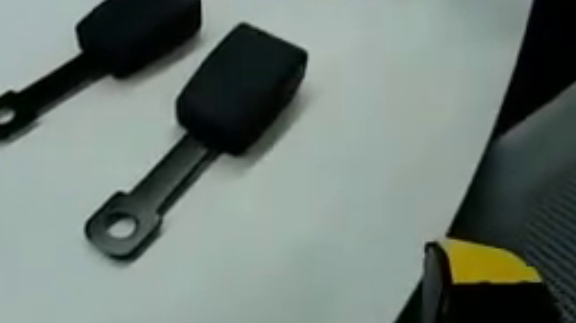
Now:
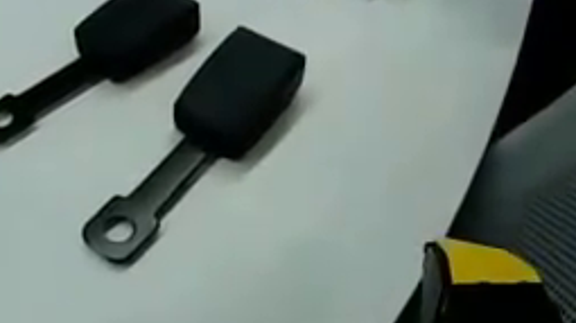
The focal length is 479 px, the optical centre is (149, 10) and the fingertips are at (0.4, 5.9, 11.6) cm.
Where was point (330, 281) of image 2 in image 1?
[332, 281]
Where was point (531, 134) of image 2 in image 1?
[533, 130]
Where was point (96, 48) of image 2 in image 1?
[97, 44]
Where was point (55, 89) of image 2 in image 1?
[57, 85]
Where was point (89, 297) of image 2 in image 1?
[90, 294]
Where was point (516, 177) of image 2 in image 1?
[517, 174]
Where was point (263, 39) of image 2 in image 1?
[265, 35]
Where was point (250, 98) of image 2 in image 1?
[252, 95]
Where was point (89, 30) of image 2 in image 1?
[90, 26]
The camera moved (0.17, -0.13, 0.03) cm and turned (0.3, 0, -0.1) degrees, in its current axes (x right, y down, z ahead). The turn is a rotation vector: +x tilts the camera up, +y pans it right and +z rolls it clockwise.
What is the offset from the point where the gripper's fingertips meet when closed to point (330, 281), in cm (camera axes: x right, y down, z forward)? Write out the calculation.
Match in image 1: (332, 281)
Lens distortion: too large to triangulate
Depth by eye ≈ 18.6 cm
Right of the camera ≈ 8.4 cm
Down from the camera ≈ 12.6 cm
Offset = (right, down, depth) − fingertips = (8.4, 12.6, 18.6) − (0.4, 5.9, 11.6) = (8.0, 6.7, 7.0) cm
Between the fingers? no
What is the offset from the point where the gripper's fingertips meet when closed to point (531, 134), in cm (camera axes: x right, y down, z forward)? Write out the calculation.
Match in image 1: (533, 130)
Lens distortion: too large to triangulate
Depth by eye ≈ 21.1 cm
Right of the camera ≈ 22.7 cm
Down from the camera ≈ 7.4 cm
Offset = (right, down, depth) − fingertips = (22.7, 7.4, 21.1) − (0.4, 5.9, 11.6) = (22.3, 1.5, 9.5) cm
Between the fingers? no
